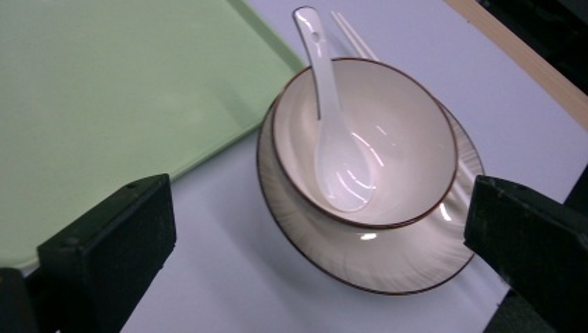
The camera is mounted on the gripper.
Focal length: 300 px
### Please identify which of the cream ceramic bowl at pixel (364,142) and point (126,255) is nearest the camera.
point (126,255)

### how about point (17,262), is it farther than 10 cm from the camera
yes

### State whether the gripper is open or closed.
Open

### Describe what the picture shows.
Between two dark gripper fingers, a pale bowl holding a white spoon sits on a matching plate, with a light green tray to the left on a pale tabletop.

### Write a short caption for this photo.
A white spoon rests in a brown-rimmed bowl on a plate beside a green tray.

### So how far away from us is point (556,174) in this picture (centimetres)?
29.9 cm

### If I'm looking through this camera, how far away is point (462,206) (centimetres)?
23.8 cm

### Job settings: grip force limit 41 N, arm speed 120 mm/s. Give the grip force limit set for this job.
41 N

